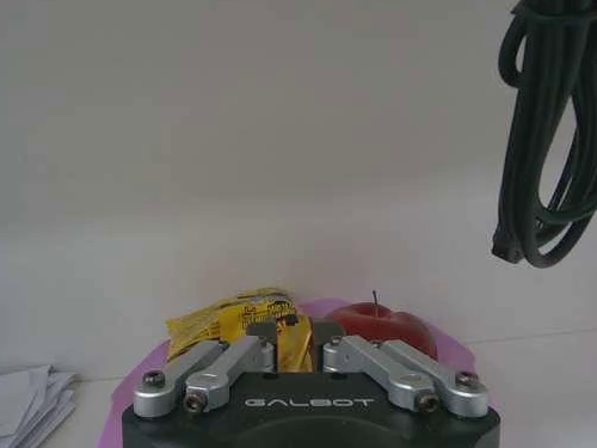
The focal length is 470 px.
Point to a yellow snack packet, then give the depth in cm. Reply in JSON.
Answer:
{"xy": [234, 314], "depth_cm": 30.3}

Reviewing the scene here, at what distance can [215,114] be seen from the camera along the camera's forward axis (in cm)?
35.8

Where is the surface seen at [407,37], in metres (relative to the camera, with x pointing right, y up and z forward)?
(0.078, 0.134, 0.341)

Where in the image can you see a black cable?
(564, 114)

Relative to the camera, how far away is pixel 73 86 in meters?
0.35

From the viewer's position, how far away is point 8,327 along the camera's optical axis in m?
0.41

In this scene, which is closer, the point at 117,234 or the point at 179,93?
the point at 179,93

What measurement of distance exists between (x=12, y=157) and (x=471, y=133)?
0.36 m

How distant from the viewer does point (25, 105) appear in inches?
13.92

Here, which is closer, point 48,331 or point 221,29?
point 221,29

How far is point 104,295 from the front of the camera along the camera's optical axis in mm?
402

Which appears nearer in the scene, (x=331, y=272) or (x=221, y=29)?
(x=221, y=29)

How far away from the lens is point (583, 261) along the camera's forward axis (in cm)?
39.1

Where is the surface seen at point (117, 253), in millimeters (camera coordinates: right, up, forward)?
(-155, -26, 391)

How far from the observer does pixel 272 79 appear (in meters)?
0.35

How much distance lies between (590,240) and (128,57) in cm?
38.9

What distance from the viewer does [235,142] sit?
36.6 cm

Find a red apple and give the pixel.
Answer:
[377, 323]

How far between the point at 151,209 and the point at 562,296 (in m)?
0.35

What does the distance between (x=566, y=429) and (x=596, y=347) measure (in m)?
0.12
